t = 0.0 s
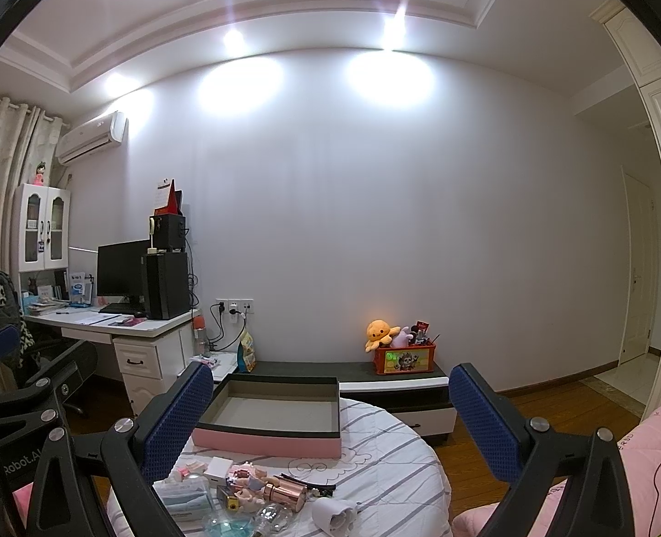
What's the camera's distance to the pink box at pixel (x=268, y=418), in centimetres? 52.1
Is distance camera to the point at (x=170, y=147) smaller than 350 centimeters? yes
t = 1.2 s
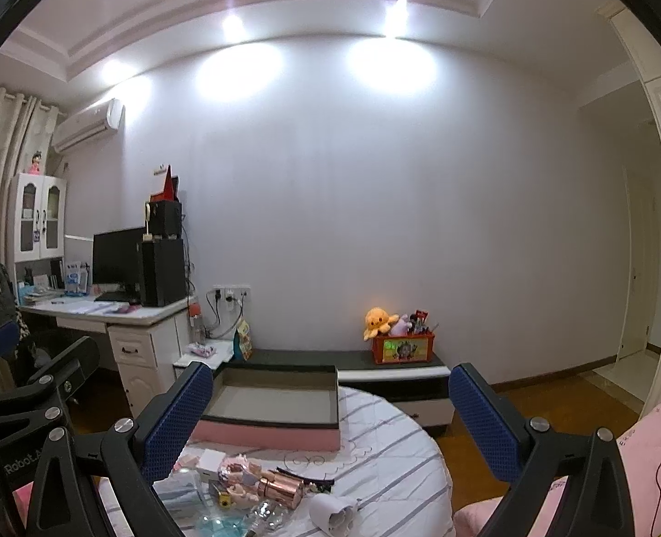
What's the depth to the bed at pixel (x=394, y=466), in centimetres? 33.9
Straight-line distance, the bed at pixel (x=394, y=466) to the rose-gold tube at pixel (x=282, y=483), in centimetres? 17.3
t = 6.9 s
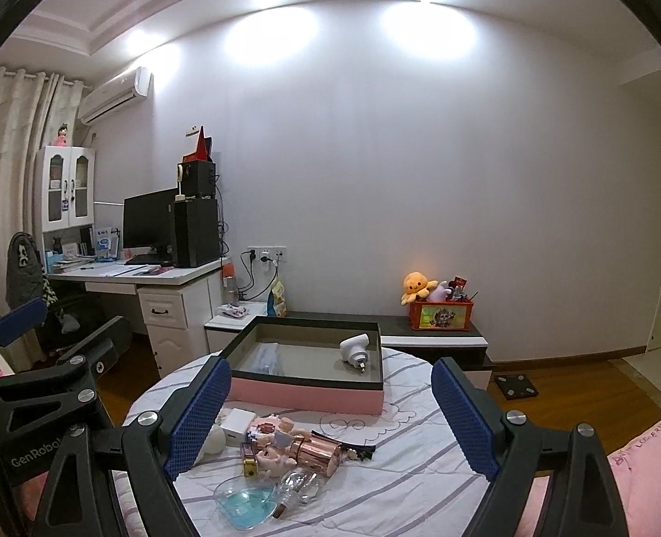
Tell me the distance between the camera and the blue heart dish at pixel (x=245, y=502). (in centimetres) 21.1
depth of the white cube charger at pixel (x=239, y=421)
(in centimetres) 32.7
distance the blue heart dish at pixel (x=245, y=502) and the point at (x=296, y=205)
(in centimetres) 146.7
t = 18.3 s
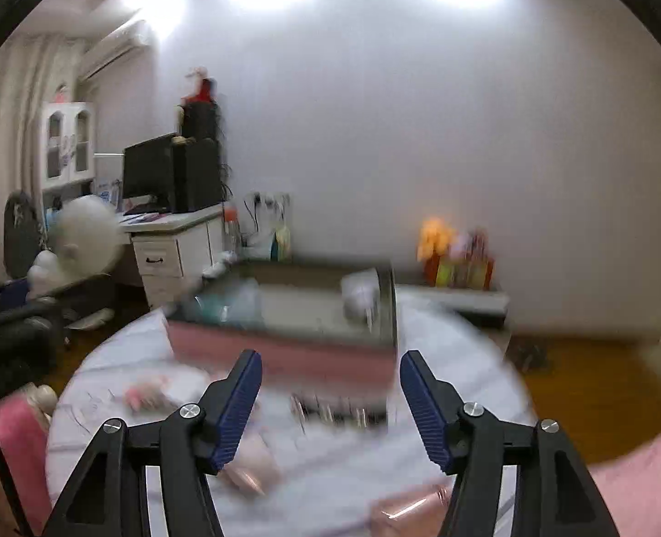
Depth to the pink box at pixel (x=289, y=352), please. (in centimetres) 27.4
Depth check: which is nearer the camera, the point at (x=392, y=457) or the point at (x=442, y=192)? point at (x=392, y=457)
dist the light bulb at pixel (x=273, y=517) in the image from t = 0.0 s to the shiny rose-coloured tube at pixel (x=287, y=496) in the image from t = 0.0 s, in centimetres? 3.9
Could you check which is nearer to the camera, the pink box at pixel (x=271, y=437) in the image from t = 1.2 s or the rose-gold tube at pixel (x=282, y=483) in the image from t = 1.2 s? rose-gold tube
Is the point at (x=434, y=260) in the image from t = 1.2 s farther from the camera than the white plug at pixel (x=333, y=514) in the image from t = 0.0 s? yes
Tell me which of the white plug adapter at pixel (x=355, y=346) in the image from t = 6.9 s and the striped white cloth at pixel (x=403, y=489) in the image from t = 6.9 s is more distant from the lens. white plug adapter
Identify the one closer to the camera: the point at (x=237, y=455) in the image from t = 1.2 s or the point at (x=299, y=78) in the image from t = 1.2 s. point at (x=237, y=455) in the image from t = 1.2 s
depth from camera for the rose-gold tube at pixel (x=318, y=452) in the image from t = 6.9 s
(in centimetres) 26.3
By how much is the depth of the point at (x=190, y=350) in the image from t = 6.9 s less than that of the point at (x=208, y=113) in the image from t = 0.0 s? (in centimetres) 37.7
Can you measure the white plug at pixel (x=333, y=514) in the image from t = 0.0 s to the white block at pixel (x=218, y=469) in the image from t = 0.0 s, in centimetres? 20.7
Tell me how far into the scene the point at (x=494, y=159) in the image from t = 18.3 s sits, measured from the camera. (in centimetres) 118.8
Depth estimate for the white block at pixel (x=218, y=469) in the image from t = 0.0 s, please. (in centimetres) 33.2
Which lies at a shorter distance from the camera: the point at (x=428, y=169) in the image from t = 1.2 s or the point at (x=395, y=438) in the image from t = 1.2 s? point at (x=395, y=438) in the image from t = 1.2 s
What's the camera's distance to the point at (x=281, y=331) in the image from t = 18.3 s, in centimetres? 27.0
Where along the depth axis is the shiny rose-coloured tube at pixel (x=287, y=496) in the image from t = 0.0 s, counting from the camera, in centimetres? 27.8
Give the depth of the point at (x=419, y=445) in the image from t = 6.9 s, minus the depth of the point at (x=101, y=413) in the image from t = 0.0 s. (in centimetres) -98.5
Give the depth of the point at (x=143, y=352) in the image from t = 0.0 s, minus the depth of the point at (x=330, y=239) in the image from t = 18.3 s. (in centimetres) -39.5
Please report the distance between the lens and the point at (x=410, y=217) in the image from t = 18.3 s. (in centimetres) 137.6
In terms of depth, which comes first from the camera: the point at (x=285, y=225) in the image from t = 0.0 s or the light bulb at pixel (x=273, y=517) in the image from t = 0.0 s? light bulb at pixel (x=273, y=517) in the image from t = 0.0 s
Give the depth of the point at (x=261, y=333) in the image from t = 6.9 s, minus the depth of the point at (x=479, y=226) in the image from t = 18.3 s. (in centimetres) -70.9
